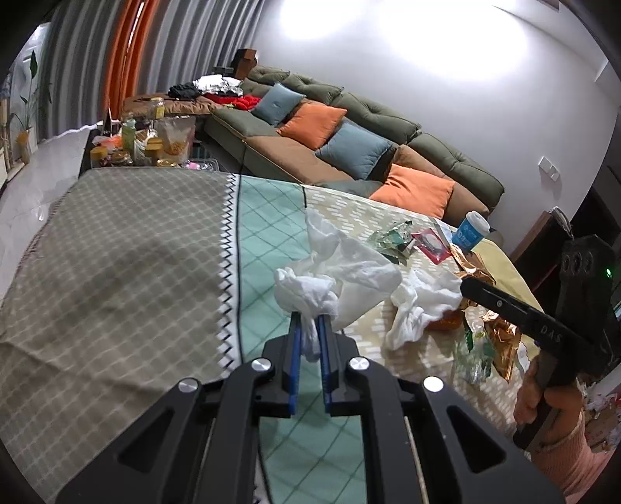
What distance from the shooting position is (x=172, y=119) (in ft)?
2.352

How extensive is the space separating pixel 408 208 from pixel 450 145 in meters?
0.694

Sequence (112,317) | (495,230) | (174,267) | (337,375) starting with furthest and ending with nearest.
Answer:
(495,230) → (174,267) → (112,317) → (337,375)

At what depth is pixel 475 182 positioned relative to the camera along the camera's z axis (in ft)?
3.720

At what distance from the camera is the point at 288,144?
4.888 feet

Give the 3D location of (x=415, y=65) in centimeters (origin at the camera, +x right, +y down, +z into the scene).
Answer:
(80.6, -150.9, 127.3)

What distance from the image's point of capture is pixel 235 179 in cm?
26.5

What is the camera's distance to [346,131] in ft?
4.749

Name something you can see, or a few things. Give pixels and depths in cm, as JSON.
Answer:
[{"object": "crumpled white tissue", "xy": [311, 289], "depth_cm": 11.6}, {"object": "patterned tablecloth", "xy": [128, 240], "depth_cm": 15.3}, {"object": "blue paper cup", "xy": [472, 229], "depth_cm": 37.7}, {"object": "red packet", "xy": [431, 242], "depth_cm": 35.6}]

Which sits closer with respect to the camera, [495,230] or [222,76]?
[495,230]

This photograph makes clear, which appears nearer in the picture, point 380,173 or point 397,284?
point 397,284

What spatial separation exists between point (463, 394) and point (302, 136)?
1751 millimetres

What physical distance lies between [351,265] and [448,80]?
6.290 ft

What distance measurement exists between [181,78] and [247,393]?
3691 millimetres

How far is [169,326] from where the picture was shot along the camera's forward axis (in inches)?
5.16

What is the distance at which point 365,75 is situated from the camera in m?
1.595

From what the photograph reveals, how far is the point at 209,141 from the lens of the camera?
71.68 inches

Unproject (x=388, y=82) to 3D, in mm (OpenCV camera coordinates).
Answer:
(622, -1434, 1483)
